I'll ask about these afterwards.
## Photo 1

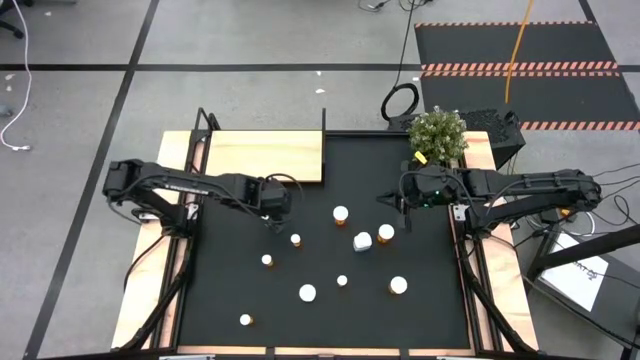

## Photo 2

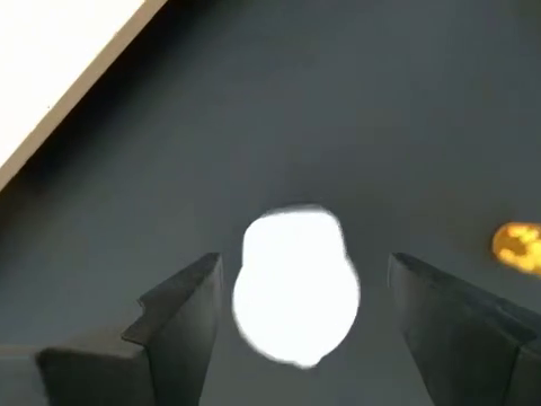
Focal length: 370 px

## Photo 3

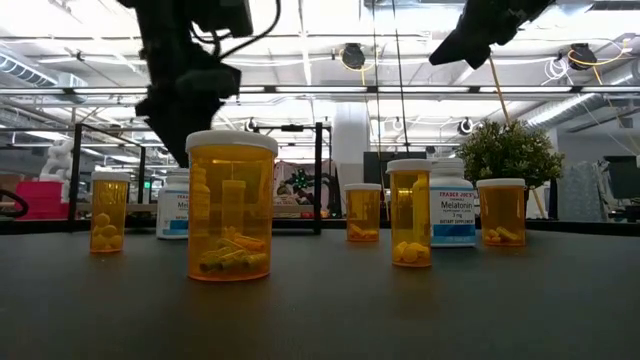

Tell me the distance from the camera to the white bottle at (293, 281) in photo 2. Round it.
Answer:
12 centimeters
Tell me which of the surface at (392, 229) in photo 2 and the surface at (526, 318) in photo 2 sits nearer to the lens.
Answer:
the surface at (526, 318) in photo 2
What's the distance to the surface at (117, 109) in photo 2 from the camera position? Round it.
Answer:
20 centimeters
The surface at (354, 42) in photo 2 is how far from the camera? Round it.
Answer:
19 centimeters
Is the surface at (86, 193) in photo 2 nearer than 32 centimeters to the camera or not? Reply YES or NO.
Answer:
YES
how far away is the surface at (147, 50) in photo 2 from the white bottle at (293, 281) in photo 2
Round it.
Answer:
15 centimeters
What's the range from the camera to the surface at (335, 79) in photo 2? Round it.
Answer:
19 centimeters
